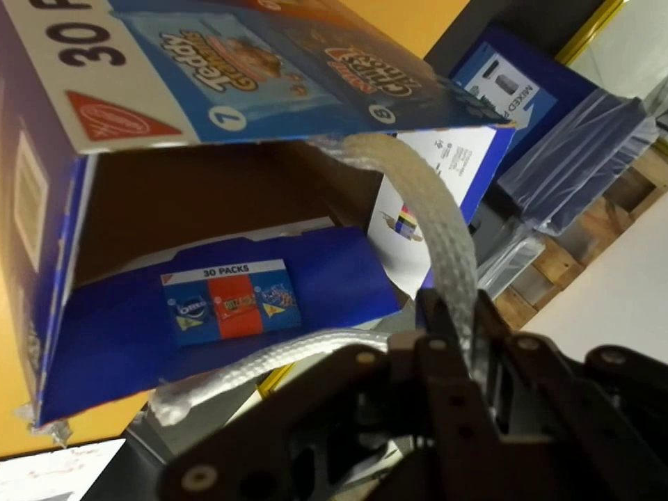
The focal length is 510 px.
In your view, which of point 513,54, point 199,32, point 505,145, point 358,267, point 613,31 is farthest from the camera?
point 613,31

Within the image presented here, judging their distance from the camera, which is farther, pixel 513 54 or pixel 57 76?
pixel 513 54

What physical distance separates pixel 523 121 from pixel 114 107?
2075 millimetres

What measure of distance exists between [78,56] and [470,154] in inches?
8.47

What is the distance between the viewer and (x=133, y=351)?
0.295 metres

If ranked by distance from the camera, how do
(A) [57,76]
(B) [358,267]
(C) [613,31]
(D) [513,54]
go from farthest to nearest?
(C) [613,31]
(D) [513,54]
(B) [358,267]
(A) [57,76]

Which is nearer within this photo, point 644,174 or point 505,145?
point 505,145

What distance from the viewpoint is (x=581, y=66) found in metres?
2.880

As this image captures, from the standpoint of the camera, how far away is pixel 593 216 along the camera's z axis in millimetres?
2296

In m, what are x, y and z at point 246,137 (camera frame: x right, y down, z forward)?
(-0.033, -0.043, 0.198)

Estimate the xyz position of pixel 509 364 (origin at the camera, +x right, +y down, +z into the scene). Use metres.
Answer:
(0.042, 0.027, 0.121)

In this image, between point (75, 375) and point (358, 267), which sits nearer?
point (75, 375)

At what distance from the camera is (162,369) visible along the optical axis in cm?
29.4

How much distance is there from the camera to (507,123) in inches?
11.26

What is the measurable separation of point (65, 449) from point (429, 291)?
0.715 meters

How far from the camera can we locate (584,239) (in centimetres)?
230.7

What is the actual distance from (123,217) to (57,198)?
18.3cm

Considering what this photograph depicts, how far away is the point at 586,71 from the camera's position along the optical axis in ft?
9.730

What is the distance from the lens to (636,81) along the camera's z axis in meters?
3.564

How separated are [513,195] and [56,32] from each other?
197.1 centimetres

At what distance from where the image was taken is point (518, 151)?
79.51 inches

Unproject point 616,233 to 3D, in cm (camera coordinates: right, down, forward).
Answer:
(127.4, -7.7, 223.5)

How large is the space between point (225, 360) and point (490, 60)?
2159 mm
